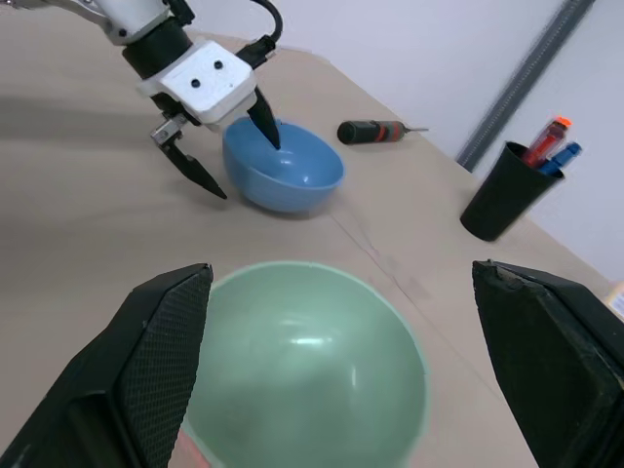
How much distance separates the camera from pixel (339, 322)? ~27.4 cm.
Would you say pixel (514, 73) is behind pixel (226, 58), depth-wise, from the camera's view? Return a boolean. True
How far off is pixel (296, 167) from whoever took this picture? ~43.7 cm.
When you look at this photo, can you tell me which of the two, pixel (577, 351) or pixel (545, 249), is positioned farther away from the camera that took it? Pixel (545, 249).
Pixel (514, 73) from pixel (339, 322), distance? ~86.3 cm.
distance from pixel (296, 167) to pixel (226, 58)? ~18.6 cm.
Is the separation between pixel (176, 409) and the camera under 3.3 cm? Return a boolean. False
